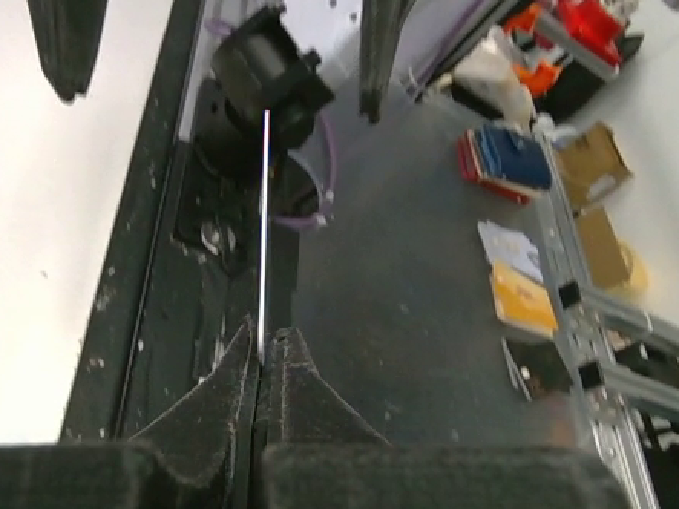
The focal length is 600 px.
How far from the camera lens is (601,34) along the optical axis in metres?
1.336

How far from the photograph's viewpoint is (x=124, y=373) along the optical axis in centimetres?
39.4

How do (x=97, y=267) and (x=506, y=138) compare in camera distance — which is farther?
(x=506, y=138)

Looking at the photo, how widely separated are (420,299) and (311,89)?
0.850 feet

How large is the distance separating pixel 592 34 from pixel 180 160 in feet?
3.725

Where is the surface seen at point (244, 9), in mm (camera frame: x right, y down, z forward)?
(-110, -283, 692)

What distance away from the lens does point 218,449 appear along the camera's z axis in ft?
0.239

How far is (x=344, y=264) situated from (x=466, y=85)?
42.7cm

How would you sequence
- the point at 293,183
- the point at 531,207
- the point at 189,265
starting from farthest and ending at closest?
1. the point at 531,207
2. the point at 293,183
3. the point at 189,265

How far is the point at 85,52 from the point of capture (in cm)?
13.3

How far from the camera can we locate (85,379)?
37.5 cm

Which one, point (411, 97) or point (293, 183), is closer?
point (293, 183)

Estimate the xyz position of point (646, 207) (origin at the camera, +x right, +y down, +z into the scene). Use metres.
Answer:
(1.284, -0.195, 2.590)

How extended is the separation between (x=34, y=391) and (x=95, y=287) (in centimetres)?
8.6

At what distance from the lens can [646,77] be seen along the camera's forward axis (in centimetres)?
280.6

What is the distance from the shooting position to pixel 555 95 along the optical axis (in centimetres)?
298.4

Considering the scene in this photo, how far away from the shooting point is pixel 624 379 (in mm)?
712

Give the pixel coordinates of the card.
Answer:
(265, 197)
